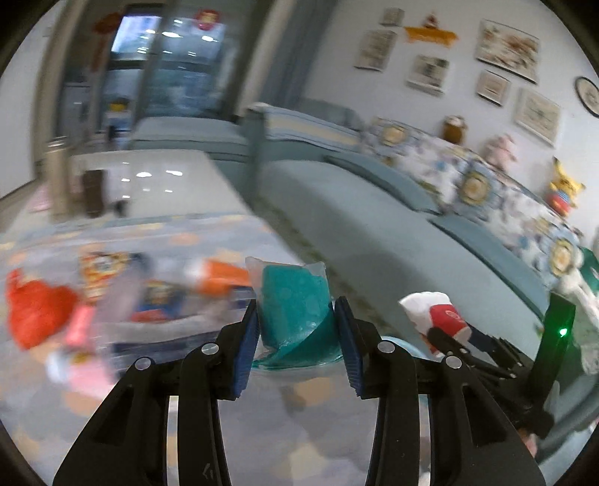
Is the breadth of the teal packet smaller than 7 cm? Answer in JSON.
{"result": true}
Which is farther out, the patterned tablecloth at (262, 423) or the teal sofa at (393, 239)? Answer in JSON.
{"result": "teal sofa"}
